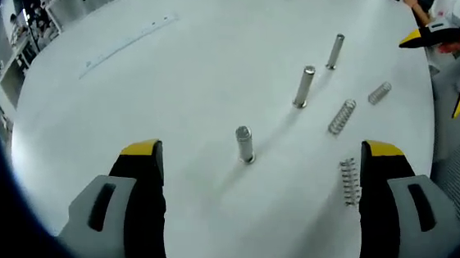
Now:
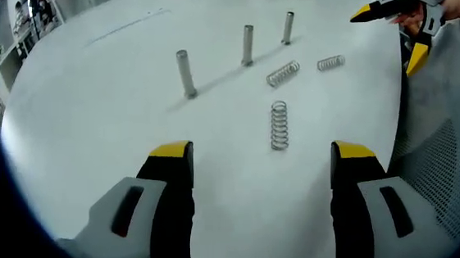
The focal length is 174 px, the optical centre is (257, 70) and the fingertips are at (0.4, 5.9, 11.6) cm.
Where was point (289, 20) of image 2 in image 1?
[338, 44]
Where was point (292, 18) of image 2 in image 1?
[341, 42]
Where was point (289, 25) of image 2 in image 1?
[338, 50]
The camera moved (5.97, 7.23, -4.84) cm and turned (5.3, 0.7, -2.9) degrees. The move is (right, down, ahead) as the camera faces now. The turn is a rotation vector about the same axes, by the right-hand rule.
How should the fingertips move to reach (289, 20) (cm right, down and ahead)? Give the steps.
Match in image 1: (338, 44)
Lens distortion: too large to triangulate
Depth ~ 27.3 cm
Right of the camera ~ 5.3 cm
Down from the camera ~ -8.2 cm
Offset = (right, down, depth) - fingertips = (5.3, -8.2, 27.3) - (0.4, 5.9, 11.6) = (4.9, -14.1, 15.7) cm
Between the fingers? no
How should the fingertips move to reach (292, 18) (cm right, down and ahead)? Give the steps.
Match in image 1: (341, 42)
Lens distortion: too large to triangulate
Depth ~ 27.2 cm
Right of the camera ~ 5.7 cm
Down from the camera ~ -8.5 cm
Offset = (right, down, depth) - fingertips = (5.7, -8.5, 27.2) - (0.4, 5.9, 11.6) = (5.3, -14.4, 15.6) cm
Between the fingers? no
